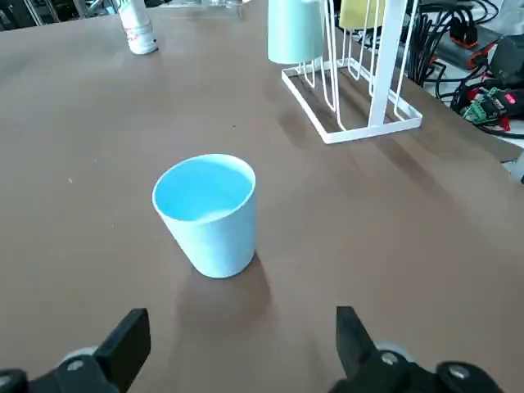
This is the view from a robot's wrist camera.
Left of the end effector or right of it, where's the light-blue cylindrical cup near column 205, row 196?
left
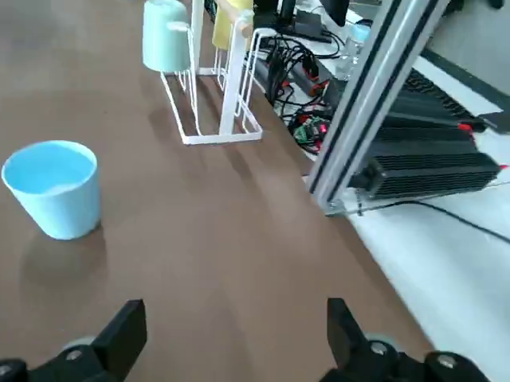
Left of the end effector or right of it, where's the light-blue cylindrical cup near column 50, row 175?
left
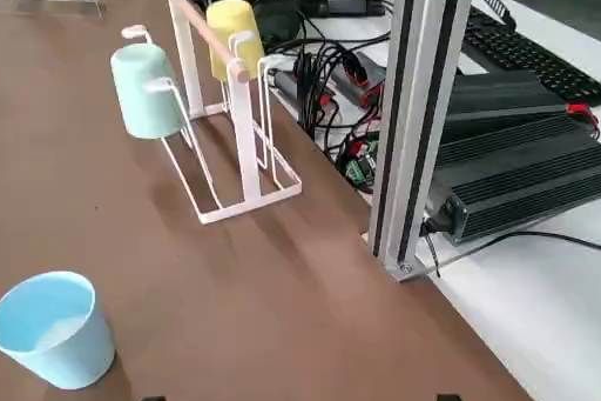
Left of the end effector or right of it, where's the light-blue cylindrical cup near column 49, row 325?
left
